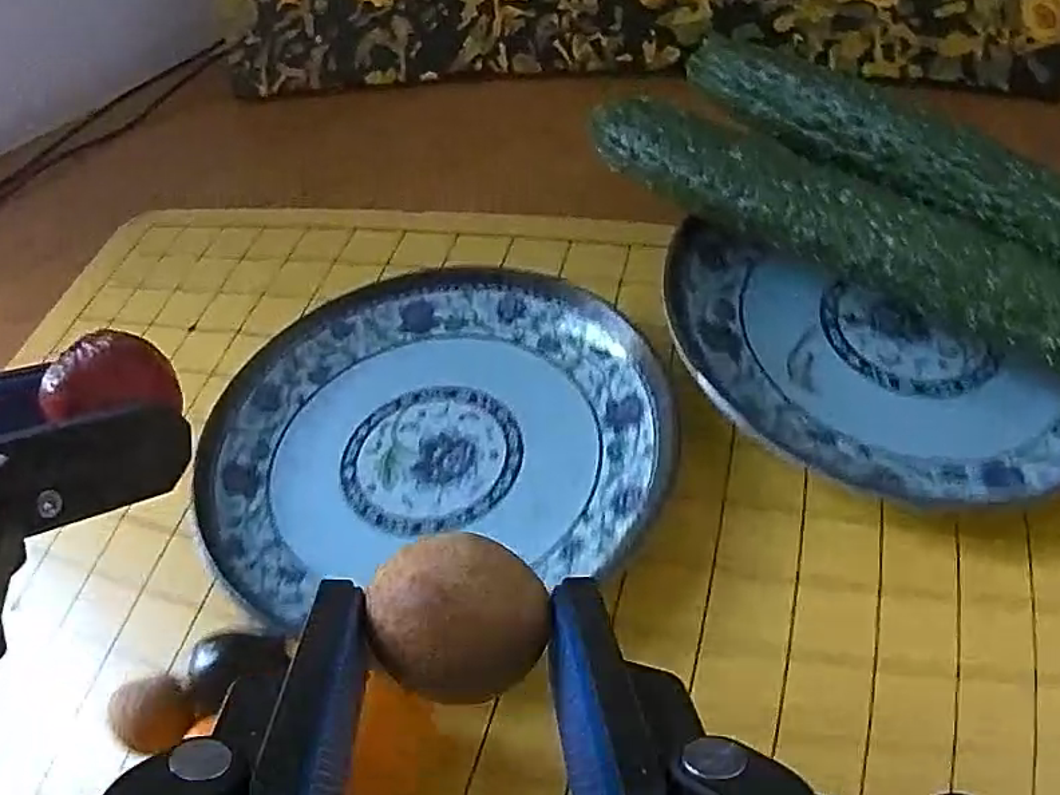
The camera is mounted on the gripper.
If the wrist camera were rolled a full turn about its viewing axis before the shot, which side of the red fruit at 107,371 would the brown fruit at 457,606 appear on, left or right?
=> right
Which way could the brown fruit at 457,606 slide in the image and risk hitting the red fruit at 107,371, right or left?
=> left
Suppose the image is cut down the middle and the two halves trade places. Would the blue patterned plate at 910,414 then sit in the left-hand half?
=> yes
